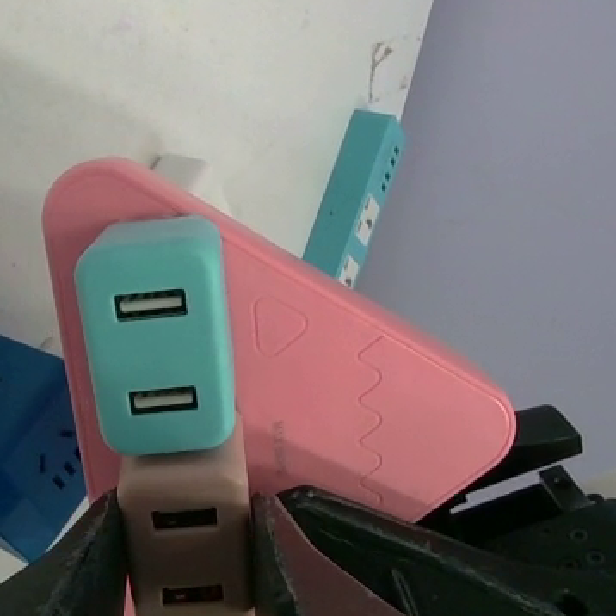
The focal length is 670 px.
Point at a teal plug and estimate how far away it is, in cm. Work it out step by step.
Location: (160, 358)
Opposite edges: (86, 344), (230, 329)
Size in the image = √((230 − 86)² + (344 − 329)²) = 145 px
Real size ≈ 2.6 cm
Depth = focal length × real size ÷ size in the image = 670 × 2.6 ÷ 145 = 12.0 cm
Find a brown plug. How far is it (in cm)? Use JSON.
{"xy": [186, 558], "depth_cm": 13.2}
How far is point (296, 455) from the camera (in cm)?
16.6
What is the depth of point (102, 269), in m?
0.113
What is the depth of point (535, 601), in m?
0.165
